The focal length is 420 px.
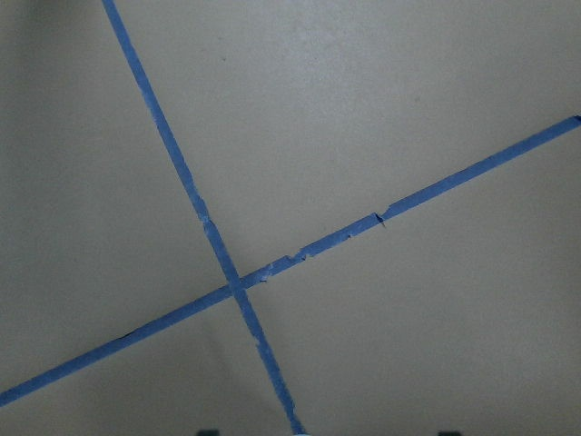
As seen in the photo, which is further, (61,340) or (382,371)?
(61,340)

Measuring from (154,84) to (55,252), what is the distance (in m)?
0.17

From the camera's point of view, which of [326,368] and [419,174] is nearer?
[326,368]

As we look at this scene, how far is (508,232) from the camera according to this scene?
12.78 inches

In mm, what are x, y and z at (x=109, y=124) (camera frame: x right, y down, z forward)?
(-159, -80, 367)

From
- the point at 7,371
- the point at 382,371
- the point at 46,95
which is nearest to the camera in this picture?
the point at 382,371

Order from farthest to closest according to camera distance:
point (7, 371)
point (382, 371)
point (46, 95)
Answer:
point (46, 95) → point (7, 371) → point (382, 371)

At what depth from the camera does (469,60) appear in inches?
13.86

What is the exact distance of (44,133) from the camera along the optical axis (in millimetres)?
371

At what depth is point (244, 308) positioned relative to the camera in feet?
1.08

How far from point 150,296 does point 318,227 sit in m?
0.15

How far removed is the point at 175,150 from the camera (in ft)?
1.18

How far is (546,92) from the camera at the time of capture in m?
0.34

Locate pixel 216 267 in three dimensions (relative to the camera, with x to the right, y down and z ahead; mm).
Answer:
(-60, 41, 337)

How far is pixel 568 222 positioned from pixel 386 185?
0.14 m

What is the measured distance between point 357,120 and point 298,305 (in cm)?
15.9

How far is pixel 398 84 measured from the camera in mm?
353

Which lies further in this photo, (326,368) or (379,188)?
(379,188)

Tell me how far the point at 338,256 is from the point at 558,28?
26.8 centimetres

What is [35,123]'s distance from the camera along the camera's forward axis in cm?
37.3

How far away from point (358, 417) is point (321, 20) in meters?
0.33

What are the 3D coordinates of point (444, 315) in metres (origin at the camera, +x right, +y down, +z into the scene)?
(0.115, 0.075, 0.317)

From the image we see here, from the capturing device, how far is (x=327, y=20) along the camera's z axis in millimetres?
369
